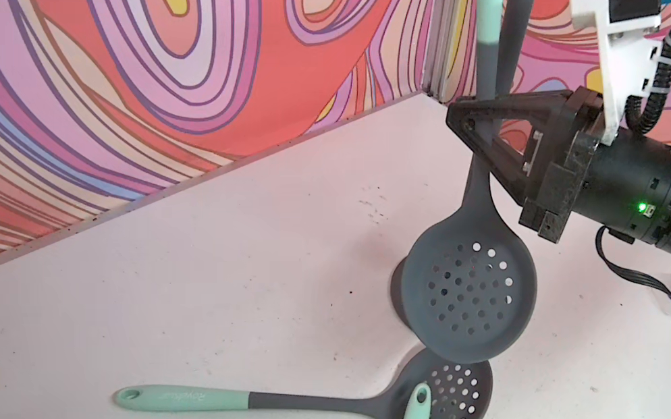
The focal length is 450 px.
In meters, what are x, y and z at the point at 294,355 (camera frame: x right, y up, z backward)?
(-0.035, -0.136, -0.461)

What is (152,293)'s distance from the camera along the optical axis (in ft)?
1.706

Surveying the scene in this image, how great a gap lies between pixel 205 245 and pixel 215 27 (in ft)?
0.816

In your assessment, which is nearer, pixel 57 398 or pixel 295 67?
pixel 57 398

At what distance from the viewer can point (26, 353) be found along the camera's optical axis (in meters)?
0.469

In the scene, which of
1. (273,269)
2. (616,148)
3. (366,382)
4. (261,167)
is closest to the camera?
(616,148)

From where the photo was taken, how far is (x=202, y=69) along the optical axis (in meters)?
0.634

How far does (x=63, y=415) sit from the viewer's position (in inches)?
16.75

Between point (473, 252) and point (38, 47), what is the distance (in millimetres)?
451

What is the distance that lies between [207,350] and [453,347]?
0.251 meters

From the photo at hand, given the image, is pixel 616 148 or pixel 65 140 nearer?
pixel 616 148

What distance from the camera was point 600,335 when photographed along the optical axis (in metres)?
0.466

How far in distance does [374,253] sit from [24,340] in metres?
0.332

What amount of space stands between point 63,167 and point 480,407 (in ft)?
1.648

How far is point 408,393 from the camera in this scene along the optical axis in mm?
413

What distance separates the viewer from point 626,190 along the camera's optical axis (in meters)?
0.231

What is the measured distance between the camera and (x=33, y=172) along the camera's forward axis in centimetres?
57.2

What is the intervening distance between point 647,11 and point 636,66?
0.028 meters

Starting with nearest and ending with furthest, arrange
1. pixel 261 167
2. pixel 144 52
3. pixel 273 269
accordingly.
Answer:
1. pixel 273 269
2. pixel 144 52
3. pixel 261 167

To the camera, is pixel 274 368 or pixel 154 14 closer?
pixel 274 368

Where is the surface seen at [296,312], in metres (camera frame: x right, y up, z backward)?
(-0.036, -0.104, -0.500)

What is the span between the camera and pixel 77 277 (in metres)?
0.533

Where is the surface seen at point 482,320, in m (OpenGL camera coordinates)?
(0.109, -0.077, -0.316)
